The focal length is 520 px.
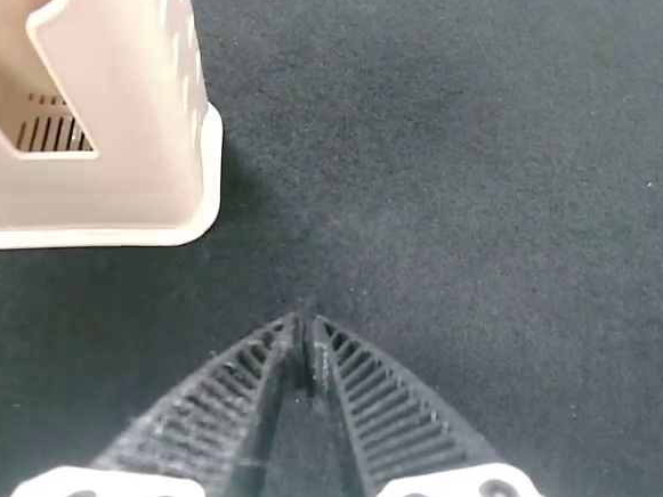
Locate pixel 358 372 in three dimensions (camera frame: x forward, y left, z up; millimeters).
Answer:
(110, -6, -26)

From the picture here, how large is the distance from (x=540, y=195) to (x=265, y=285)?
0.120m

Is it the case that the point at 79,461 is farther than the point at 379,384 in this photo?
Yes

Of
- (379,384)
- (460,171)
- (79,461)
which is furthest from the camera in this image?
(460,171)

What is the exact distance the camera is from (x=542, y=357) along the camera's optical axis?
190 millimetres

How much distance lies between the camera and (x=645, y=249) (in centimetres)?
21.0

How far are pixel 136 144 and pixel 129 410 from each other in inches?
3.47

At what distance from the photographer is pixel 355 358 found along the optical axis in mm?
114

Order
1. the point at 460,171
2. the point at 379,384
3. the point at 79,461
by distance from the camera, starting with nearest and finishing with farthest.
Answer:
the point at 379,384
the point at 79,461
the point at 460,171

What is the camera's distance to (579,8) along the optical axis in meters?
0.261

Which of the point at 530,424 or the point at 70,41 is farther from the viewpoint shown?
the point at 530,424

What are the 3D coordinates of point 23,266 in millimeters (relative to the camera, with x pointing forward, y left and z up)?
(190, 112, -6)

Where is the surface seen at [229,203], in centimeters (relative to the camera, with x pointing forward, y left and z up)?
(20.6, 4.0, 1.8)

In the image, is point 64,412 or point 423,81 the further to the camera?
point 423,81

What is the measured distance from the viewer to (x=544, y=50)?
0.248 metres

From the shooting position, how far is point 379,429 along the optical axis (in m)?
0.094

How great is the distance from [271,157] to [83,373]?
4.18 inches

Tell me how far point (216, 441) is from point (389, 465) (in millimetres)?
30

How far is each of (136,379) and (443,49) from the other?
19.4cm

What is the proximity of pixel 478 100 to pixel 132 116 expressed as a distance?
15.7cm

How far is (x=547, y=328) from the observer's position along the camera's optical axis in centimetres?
19.4

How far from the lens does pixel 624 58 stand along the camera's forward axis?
249mm

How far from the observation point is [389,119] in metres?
0.227
